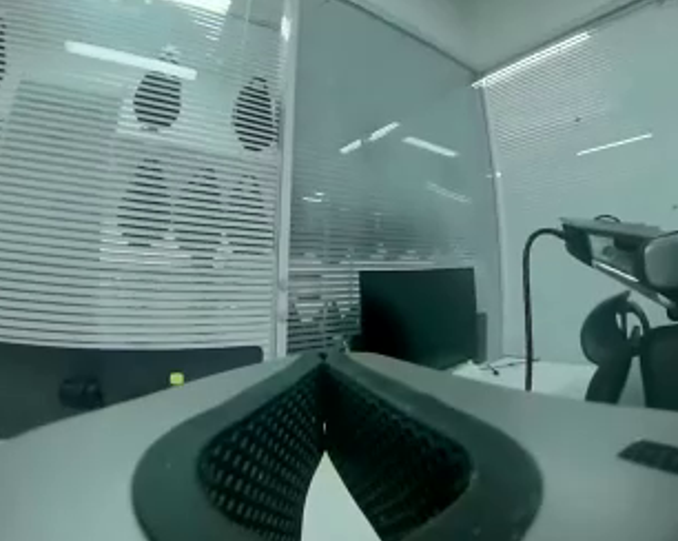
I need to know: is point column 351, row 98 nearer the camera than point column 118, row 395 is? Return a boolean.
Answer:
false
Which would the camera see as farther away: point column 448, row 25 or point column 200, row 360?
Answer:
point column 448, row 25
Point column 295, row 191 vs point column 486, row 9: is the first one nearer the camera? Return a boolean.
Answer:
true
I want to know how far point column 419, row 32 is from the camera. Round it.
Answer:
about 1.31 metres
Estimate the real-world distance between point column 448, row 25 and point column 351, row 98. Round it.
Answer:
about 0.94 metres
Taking depth into account, what's the distance between point column 295, row 191 and point column 486, row 9? Round it.
Answer:
about 1.67 metres
